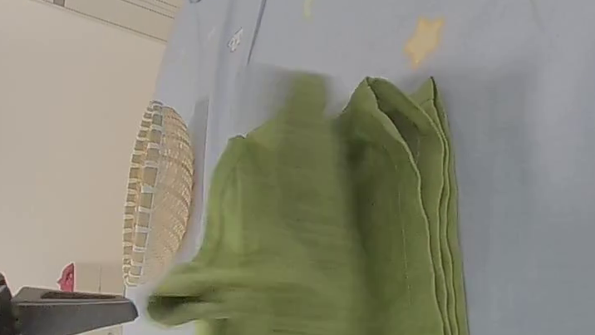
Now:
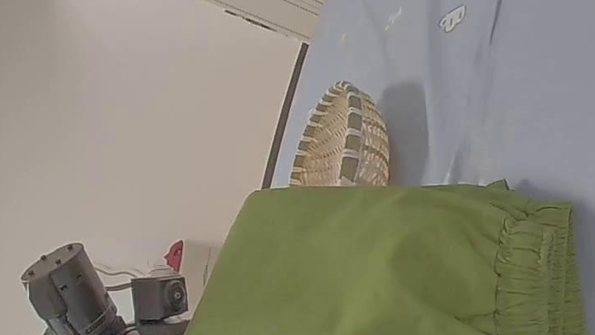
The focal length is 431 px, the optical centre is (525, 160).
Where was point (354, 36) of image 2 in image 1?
[186, 52]
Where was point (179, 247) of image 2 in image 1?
[71, 270]
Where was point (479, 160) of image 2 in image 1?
hidden
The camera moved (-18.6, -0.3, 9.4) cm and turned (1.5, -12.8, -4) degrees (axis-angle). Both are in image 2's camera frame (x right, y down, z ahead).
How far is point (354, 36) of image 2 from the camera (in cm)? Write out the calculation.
Match in image 1: (186, 52)
Lens distortion: too large to triangulate
Depth by eye ≈ 84.6 cm
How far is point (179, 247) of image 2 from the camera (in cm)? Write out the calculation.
Match in image 1: (71, 270)
Lens distortion: too large to triangulate
Depth by eye ≈ 244.2 cm
